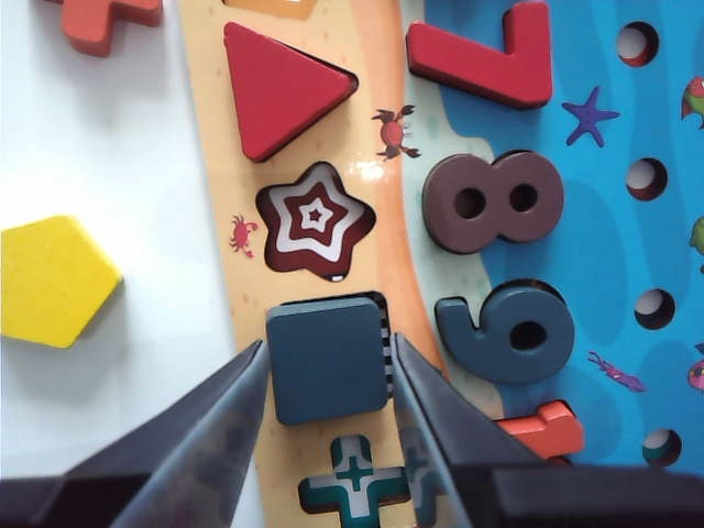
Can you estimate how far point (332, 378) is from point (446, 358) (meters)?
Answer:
0.04 m
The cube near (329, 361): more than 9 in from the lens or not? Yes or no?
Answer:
no
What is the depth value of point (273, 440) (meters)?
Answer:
0.15 m
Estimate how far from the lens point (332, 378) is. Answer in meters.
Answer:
0.13 m
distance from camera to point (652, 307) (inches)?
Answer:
6 in
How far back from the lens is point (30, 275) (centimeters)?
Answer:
13 cm
